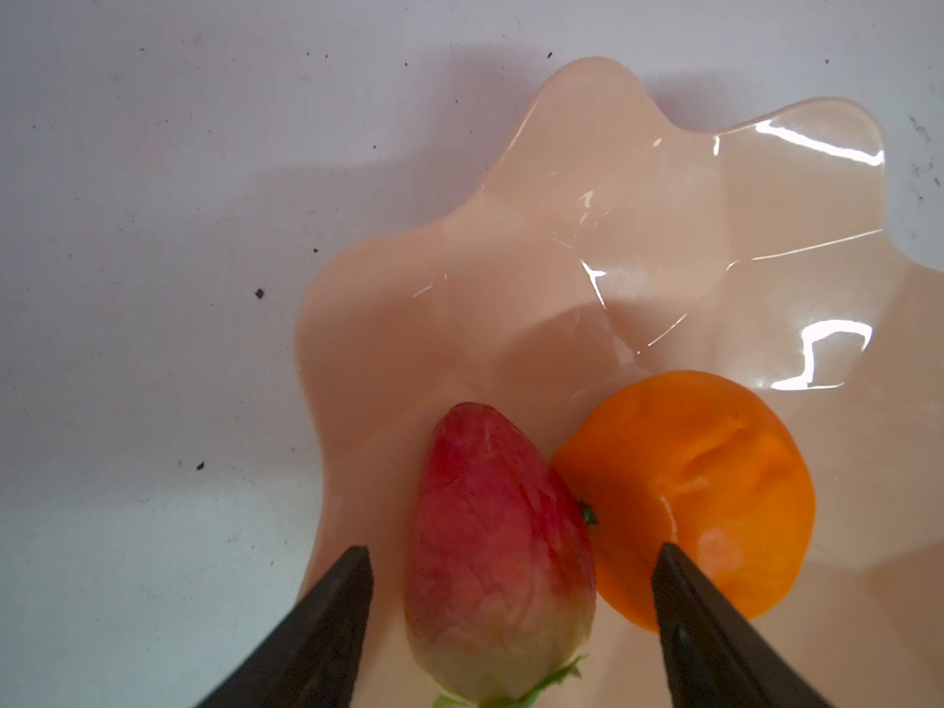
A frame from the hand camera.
To retreat from the pale peach fruit bowl at column 642, row 246, should a gripper at the image's centre head left or right in the picture? Answer: Left.
If the gripper is at the image centre, which way, right or left, must it move in the image to reach the pale peach fruit bowl at column 642, row 246? Answer: Right.
